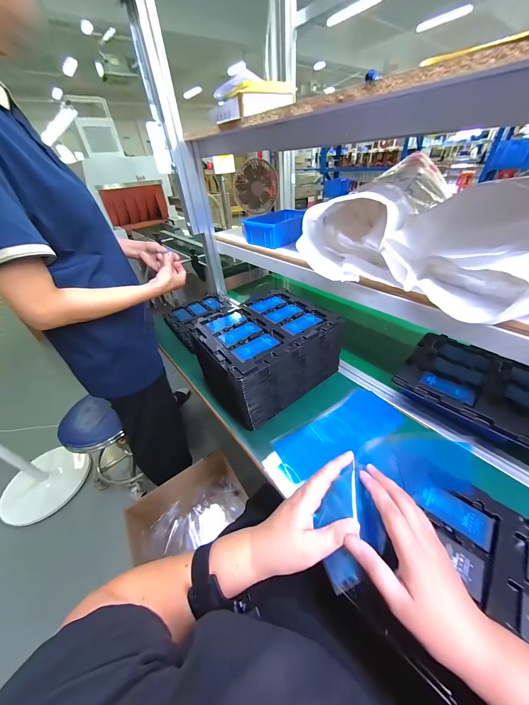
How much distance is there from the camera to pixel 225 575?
0.25 metres

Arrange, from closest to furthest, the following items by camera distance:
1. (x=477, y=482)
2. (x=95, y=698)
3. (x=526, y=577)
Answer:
(x=95, y=698) < (x=526, y=577) < (x=477, y=482)

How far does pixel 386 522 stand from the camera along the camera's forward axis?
23.7 cm

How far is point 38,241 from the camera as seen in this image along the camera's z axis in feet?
1.33

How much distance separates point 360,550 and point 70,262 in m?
0.71

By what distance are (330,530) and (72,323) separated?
562mm

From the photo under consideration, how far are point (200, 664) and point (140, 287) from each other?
578mm

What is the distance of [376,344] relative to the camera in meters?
0.99

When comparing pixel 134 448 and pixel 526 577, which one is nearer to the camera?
pixel 526 577

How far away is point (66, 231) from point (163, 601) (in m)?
0.65

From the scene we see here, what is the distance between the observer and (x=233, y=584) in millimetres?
245

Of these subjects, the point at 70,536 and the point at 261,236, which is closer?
the point at 261,236

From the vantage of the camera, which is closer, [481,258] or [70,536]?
[481,258]

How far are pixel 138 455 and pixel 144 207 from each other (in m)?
2.28

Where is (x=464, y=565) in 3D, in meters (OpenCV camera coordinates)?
(0.238, 0.254, 0.279)

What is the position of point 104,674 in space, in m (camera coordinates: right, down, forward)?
(-0.091, 0.182, 0.132)

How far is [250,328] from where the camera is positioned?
496 millimetres

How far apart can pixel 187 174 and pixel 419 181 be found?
61.9cm

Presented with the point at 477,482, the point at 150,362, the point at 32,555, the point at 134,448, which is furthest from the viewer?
the point at 32,555

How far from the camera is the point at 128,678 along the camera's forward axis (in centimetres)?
13.6

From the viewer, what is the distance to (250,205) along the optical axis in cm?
79.5

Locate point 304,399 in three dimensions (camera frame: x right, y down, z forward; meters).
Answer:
(0.095, 0.110, 0.551)

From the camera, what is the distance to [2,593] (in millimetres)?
859
